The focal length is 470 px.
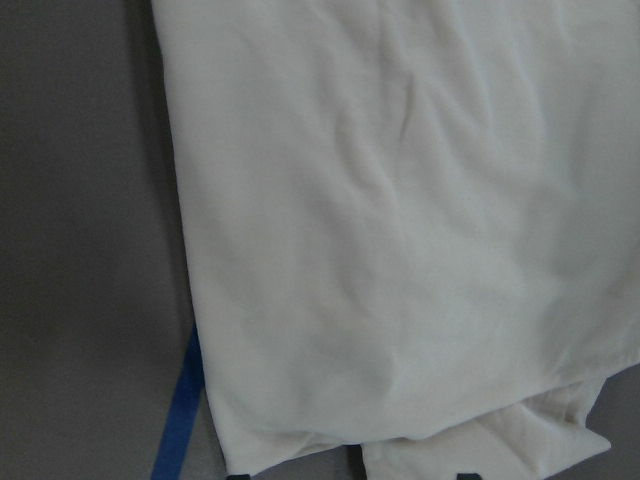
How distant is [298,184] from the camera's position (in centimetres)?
16.3

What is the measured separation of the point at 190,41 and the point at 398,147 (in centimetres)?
8.4

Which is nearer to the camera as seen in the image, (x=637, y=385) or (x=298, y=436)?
(x=298, y=436)

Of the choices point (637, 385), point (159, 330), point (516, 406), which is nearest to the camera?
point (159, 330)

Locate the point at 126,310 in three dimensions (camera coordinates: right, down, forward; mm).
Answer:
(-65, 23, 155)

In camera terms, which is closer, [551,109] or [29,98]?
[29,98]

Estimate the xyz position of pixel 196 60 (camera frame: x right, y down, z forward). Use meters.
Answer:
(-0.040, -0.058, 0.148)

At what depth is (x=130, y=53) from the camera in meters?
0.15

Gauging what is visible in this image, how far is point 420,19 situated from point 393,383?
144mm

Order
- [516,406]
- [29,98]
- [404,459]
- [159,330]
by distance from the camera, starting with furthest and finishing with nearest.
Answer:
[516,406]
[404,459]
[159,330]
[29,98]

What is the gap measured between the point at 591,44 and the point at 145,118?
23.1 centimetres

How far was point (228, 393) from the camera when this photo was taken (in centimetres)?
16.4

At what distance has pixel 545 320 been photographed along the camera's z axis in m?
0.24

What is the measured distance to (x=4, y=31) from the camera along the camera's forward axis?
0.447 ft

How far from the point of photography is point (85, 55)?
0.478 ft

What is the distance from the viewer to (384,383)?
0.18m

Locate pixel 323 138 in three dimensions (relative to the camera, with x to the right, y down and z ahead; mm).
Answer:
(1, -38, 167)

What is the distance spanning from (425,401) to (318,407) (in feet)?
0.16

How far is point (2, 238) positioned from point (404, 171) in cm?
13.9

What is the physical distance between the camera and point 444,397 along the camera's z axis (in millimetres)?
200

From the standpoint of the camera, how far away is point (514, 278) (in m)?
0.22

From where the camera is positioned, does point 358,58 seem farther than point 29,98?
Yes

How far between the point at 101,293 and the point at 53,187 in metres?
0.04
